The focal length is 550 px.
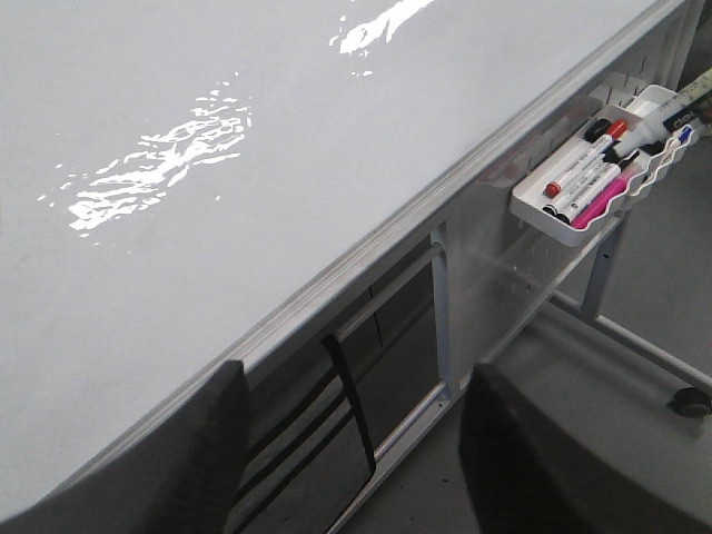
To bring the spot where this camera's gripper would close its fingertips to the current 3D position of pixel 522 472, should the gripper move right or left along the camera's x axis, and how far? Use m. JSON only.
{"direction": "right", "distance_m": 0.025}

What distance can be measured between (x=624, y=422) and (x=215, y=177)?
41.78 inches

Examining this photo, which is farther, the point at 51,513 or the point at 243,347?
the point at 243,347

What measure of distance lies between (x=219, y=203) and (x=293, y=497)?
0.320 m

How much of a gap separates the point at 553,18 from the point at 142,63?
31.9 centimetres

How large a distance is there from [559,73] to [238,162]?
0.924 ft

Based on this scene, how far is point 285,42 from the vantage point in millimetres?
329

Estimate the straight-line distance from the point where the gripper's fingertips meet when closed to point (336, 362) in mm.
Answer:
344

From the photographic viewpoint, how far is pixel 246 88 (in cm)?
31.9

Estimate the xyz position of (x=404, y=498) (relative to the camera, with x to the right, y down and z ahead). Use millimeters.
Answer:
(89, 474, 1031)

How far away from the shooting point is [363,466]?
60.0cm

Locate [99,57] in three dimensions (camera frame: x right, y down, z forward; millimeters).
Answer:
(-131, -95, 282)

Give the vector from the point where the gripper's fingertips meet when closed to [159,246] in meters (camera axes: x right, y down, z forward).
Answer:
(-0.106, -0.032, 0.180)

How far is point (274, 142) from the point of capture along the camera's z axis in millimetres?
328

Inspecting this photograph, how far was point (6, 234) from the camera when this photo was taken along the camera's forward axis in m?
0.262

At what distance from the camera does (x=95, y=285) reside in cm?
28.1

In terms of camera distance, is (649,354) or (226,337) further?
(649,354)

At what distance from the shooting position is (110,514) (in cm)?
6.3

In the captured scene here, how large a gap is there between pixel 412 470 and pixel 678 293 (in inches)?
28.86

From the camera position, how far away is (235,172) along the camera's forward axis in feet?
1.038

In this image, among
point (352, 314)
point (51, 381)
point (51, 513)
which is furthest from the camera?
point (352, 314)

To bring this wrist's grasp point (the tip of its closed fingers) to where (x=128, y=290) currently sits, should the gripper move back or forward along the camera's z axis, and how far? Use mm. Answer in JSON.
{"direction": "forward", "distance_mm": 172}

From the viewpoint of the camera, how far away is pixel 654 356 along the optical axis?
1.089 meters

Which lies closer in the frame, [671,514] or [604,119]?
[671,514]

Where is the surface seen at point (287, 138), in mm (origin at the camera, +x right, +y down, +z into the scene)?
(-42, -64, 332)

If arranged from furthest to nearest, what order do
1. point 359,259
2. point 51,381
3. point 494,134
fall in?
point 494,134 → point 359,259 → point 51,381

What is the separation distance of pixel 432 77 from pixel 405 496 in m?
0.878
